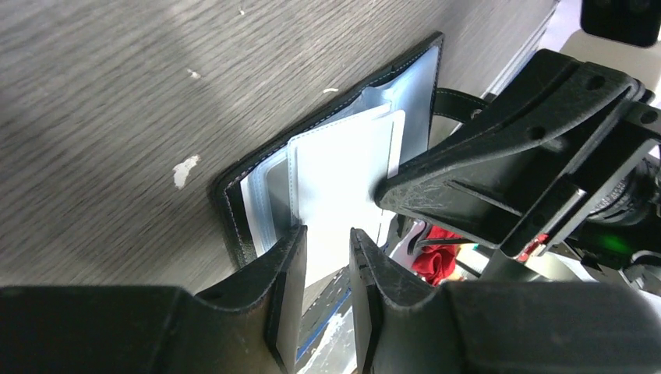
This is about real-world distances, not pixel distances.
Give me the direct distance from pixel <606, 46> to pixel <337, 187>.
About 0.172 m

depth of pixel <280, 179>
About 0.125 m

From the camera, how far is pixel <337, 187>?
About 0.148 m

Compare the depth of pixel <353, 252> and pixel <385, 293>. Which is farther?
Pixel <353, 252>

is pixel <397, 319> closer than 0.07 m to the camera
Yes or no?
Yes

